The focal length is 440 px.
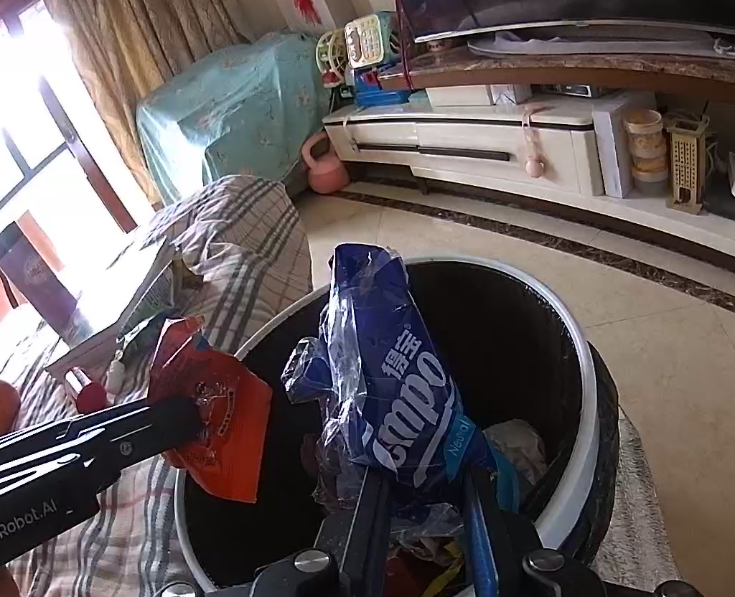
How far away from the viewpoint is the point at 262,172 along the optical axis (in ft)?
5.558

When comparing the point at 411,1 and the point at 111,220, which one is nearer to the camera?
the point at 411,1

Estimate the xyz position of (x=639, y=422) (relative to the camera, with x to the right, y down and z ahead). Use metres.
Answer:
(0.433, 0.189, 0.588)

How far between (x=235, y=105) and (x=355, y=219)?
746 millimetres

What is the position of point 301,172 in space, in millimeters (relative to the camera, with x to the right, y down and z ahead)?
(-284, -538, 1818)

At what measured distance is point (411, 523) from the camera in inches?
4.34

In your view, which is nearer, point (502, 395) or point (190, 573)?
point (190, 573)

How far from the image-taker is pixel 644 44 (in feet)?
2.269

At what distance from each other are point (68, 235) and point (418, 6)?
3.180m

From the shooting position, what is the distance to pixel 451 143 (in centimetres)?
121.1

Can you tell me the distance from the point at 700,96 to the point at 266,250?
795mm

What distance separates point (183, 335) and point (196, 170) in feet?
5.800

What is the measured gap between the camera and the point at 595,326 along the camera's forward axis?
782 millimetres

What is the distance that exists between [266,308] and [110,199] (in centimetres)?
249.0

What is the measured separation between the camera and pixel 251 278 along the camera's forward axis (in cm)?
40.5

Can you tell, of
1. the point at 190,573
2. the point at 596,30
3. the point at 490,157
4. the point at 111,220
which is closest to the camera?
the point at 190,573

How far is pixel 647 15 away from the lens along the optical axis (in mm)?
682

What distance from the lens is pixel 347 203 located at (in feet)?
5.546

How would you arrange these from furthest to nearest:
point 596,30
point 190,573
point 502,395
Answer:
point 596,30 → point 502,395 → point 190,573

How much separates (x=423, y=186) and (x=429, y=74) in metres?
0.425

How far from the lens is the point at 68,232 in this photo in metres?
3.001

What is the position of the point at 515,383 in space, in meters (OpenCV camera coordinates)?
(0.086, 0.049, 0.243)

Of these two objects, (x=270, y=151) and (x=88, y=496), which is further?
(x=270, y=151)
